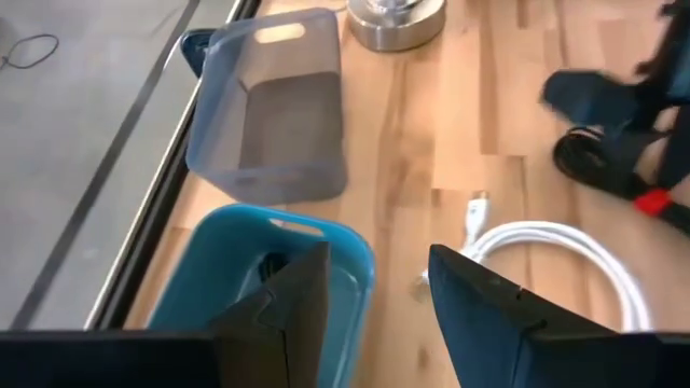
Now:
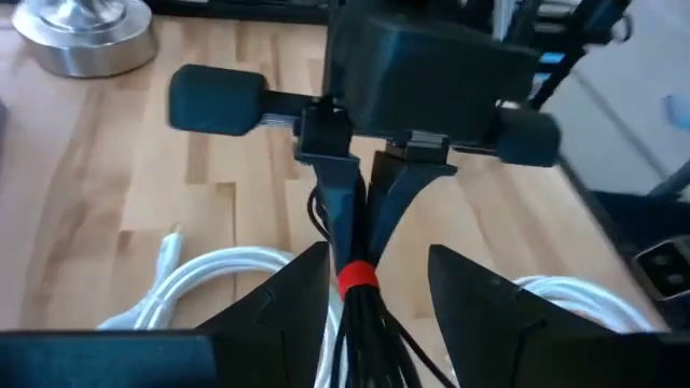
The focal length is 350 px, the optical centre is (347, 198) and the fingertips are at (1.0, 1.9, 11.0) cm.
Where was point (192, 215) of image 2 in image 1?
[488, 182]
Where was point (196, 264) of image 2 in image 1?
[504, 229]
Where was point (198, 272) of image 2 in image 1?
[506, 236]
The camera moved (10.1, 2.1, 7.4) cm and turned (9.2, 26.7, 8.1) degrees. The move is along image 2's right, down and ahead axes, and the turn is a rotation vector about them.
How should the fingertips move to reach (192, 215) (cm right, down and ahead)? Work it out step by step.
In image 1: (488, 182)
Lens distortion: small
Corrected for the turn = (488, 182) rotated by (-9.2, -26.7, -8.1) degrees = (319, 231)
Shift in x = 319 − 192 = 127 px
Pixels from centre = 319 − 347 = -28 px
Depth = (focal length × move right − pixels from centre × move ahead) ÷ shift = (350 × 10.1 − (-28) × 7.4) ÷ 127 = (3535 − (-207.2)) ÷ 127 = 3742.2 ÷ 127 = 29.5 cm
Right of the camera = (x − centre x) × depth ÷ focal length = (192 − 347) × 29.5 ÷ 350 = -13.1 cm
Down from the camera = (y − centre y) × depth ÷ focal length = (215 − 198) × 29.5 ÷ 350 = 1.4 cm
Offset = (right, down, depth) − fingertips = (-13.1, 1.4, 29.5) − (1.0, 1.9, 11.0) = (-14.1, -0.5, 18.5) cm
Is that point where the fingertips would close? no
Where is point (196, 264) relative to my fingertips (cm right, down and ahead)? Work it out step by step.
In image 1: (504, 229)
Lens distortion: small
Corrected for the turn = (504, 229) rotated by (-9.2, -26.7, -8.1) degrees = (340, 272)
Shift in x = 340 − 196 = 144 px
Pixels from centre = 340 − 347 = -7 px
Depth = (focal length × move right − pixels from centre × move ahead) ÷ shift = (350 × 10.1 − (-7) × 7.4) ÷ 144 = (3535 − (-51.8)) ÷ 144 = 3586.8 ÷ 144 = 24.9 cm
Right of the camera = (x − centre x) × depth ÷ focal length = (196 − 347) × 24.9 ÷ 350 = -10.7 cm
Down from the camera = (y − centre y) × depth ÷ focal length = (264 − 198) × 24.9 ÷ 350 = 4.7 cm
Offset = (right, down, depth) − fingertips = (-10.7, 4.7, 24.9) − (1.0, 1.9, 11.0) = (-11.7, 2.8, 13.9) cm
Is that point where the fingertips would close? no
